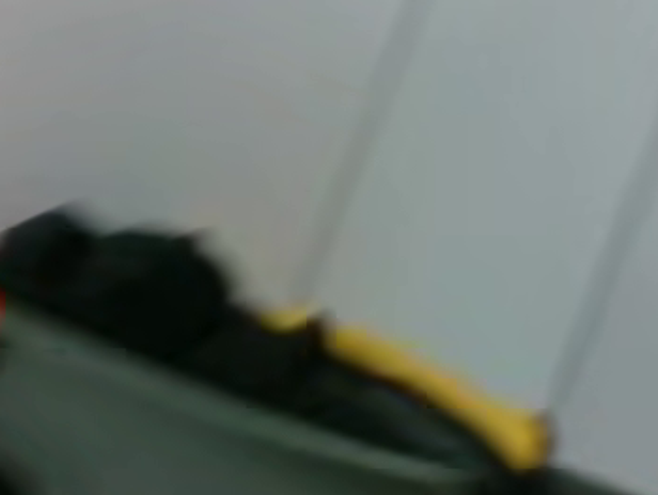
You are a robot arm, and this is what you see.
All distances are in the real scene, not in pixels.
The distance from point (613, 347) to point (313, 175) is 0.429 metres.
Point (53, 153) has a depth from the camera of 0.482 metres.
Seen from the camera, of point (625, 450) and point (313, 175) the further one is point (625, 450).
